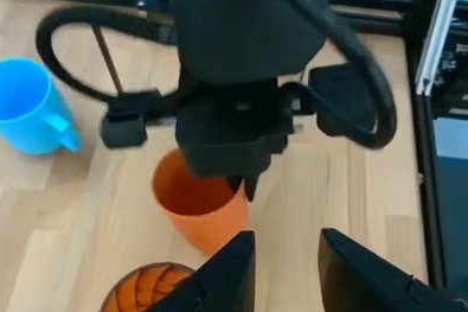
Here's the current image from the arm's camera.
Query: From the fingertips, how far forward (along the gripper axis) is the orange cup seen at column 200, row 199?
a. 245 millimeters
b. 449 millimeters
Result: a. 245 millimeters
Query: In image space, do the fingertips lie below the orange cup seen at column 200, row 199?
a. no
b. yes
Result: b. yes
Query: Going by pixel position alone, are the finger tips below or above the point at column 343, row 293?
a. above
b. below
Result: a. above
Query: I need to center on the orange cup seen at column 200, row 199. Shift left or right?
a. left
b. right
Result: a. left
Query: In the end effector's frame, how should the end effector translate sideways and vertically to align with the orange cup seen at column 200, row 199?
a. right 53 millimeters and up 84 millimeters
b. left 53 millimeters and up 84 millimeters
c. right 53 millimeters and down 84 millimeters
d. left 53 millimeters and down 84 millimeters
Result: d. left 53 millimeters and down 84 millimeters
